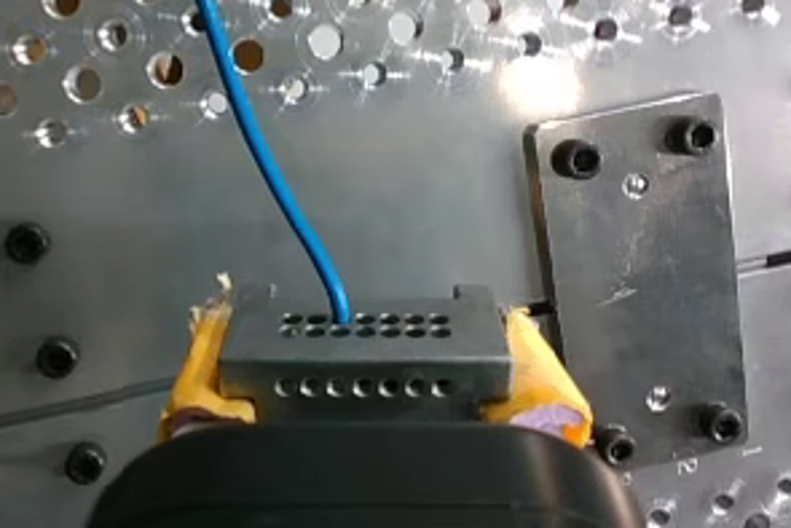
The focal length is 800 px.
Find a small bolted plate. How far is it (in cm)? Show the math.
Location: (634, 223)
Edge pixels: (621, 111), (669, 459)
Apparent size = √((669 − 621)² + (459 − 111)²) = 351 px
Real size ≈ 9.9 cm
Distance from the camera = focal length × real size ÷ apparent size = 800 × 9.9 ÷ 351 = 22.6 cm
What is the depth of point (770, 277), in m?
0.226
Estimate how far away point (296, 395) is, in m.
0.111
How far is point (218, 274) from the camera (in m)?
0.208
